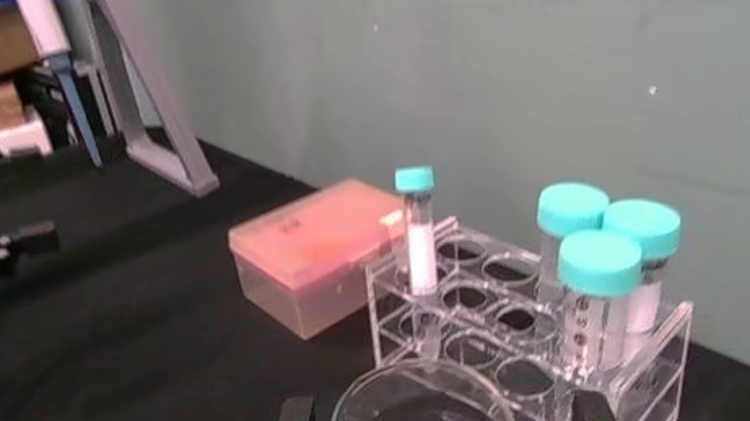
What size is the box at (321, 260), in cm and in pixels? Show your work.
Physical size ≈ 11.2 cm
Edges: (246, 293), (388, 232)
Size in pixels = sqrt((388 - 246)^2 + (293 - 232)^2) = 155 px
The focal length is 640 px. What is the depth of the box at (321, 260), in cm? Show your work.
Depth = focal length * physical size / size in pixels = 640 * 11.2 / 155 = 46.2 cm
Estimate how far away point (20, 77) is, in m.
1.803
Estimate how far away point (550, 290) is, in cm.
32.8
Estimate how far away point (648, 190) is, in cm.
70.2
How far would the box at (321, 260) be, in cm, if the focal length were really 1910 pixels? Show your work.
Depth = focal length * physical size / size in pixels = 1910 * 11.2 / 155 = 138.0 cm
